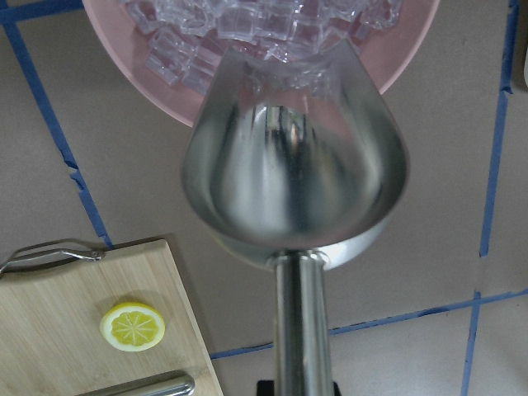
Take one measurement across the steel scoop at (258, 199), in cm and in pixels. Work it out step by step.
True span: about 6.8 cm
Edges: (182, 173), (373, 239)
Span in pixels = sqrt((373 - 182)^2 + (239 - 173)^2) = 202 px
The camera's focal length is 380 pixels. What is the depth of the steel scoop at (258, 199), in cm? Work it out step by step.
Depth = focal length * true span / span in pixels = 380 * 6.8 / 202 = 12.8 cm
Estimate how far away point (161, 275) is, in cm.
38.6
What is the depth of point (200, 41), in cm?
25.2
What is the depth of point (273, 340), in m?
0.466
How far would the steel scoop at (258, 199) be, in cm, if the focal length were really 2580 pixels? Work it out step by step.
Depth = focal length * true span / span in pixels = 2580 * 6.8 / 202 = 86.9 cm
